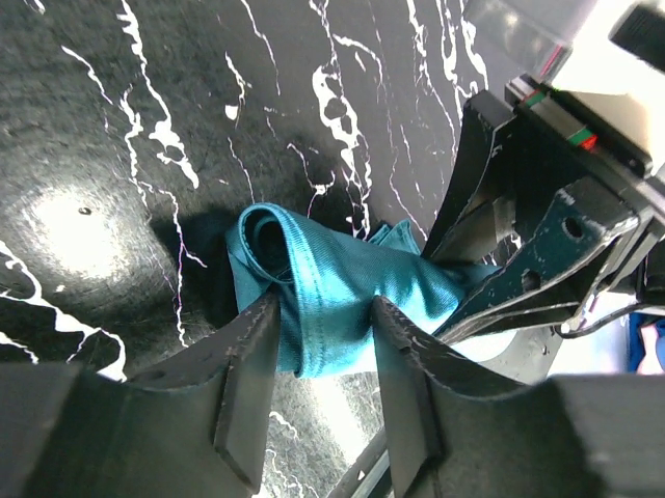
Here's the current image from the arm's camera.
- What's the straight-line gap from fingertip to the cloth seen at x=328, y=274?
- 0.014 meters
